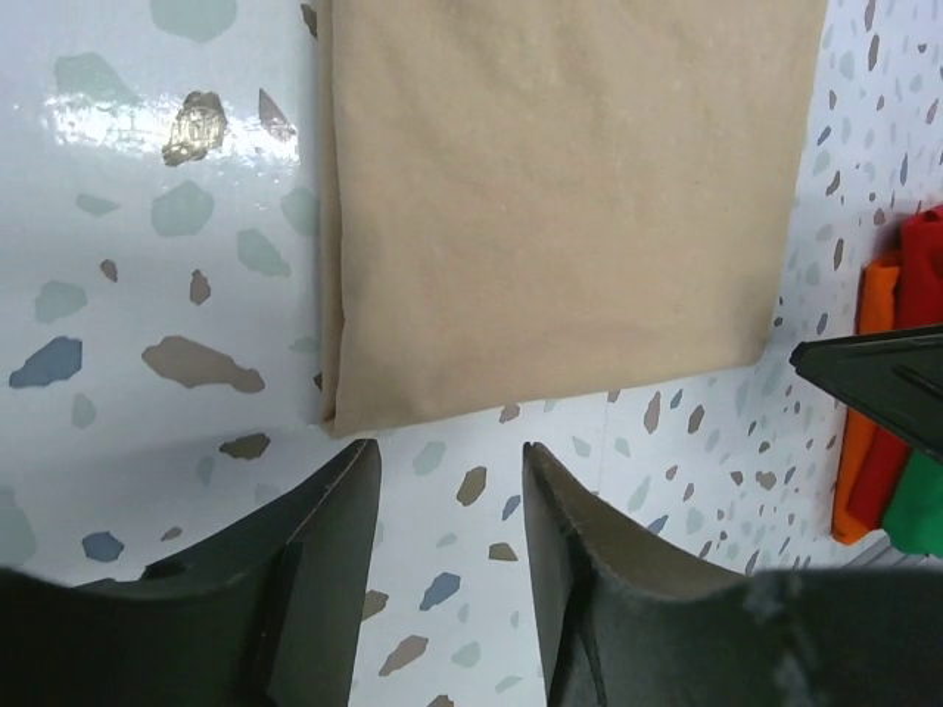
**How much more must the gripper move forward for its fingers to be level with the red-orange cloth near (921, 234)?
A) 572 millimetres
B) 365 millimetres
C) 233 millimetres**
C)

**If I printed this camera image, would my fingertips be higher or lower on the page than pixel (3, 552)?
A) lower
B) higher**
B)

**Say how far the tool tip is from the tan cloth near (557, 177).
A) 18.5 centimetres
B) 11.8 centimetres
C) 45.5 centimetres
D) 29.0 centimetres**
B)

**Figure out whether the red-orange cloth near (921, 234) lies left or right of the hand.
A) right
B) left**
A)

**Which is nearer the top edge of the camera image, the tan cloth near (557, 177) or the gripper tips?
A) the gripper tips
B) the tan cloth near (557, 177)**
B)

